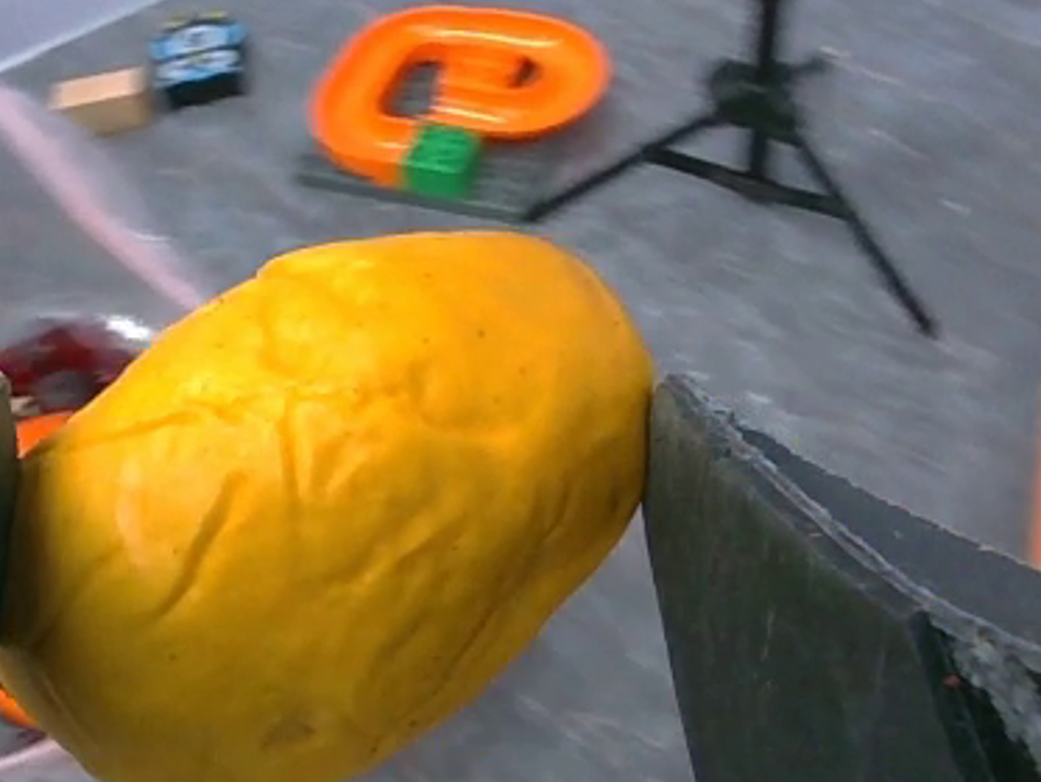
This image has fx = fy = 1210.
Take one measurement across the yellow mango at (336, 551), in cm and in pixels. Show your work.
Physical span ≈ 5.4 cm
Opposite edges: (187, 316), (443, 719)
Span in the image = √((443 − 187)² + (719 − 316)²) = 477 px
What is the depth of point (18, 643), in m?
0.132
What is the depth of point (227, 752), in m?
0.125
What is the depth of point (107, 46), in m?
0.763
